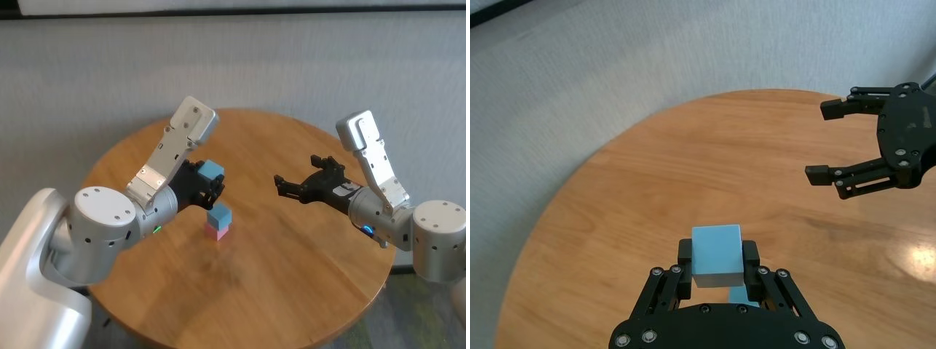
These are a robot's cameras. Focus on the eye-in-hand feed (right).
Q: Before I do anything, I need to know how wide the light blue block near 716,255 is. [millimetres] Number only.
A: 28
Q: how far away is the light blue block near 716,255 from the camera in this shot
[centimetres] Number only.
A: 16.2
